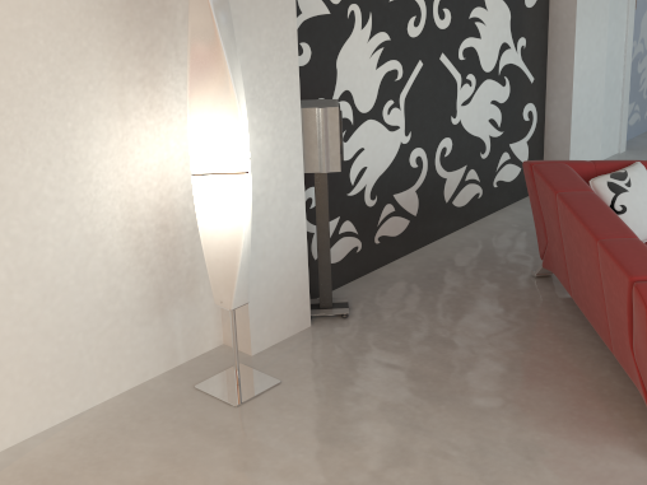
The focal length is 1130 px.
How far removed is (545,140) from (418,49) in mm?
1543

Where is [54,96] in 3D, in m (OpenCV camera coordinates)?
(-1.04, -0.57, 4.56)

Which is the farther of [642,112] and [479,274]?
[642,112]

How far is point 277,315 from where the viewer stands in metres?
5.51

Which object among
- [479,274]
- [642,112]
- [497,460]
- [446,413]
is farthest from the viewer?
[642,112]

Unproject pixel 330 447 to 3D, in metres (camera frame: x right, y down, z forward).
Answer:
(0.03, 0.84, 4.69)

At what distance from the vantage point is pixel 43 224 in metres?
4.67

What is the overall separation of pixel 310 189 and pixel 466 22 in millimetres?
1454

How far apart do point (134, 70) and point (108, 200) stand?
55 cm

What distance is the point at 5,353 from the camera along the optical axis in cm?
470

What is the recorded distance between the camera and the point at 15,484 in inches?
180

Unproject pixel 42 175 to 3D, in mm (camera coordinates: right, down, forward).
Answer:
(-1101, -268, 4613)

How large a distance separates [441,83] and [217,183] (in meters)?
2.07

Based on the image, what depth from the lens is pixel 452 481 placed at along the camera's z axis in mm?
4412

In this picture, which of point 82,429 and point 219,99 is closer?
point 219,99

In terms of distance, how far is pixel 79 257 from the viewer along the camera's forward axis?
4.84 metres

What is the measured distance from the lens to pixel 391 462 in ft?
15.0

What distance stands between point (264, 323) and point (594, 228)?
165 cm

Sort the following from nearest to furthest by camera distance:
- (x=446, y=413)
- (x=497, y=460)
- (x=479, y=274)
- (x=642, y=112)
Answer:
1. (x=497, y=460)
2. (x=446, y=413)
3. (x=479, y=274)
4. (x=642, y=112)

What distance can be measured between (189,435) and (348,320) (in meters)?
1.23

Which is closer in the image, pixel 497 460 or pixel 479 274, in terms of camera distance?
pixel 497 460

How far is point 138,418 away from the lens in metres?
4.98

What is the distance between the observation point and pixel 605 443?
4593 mm
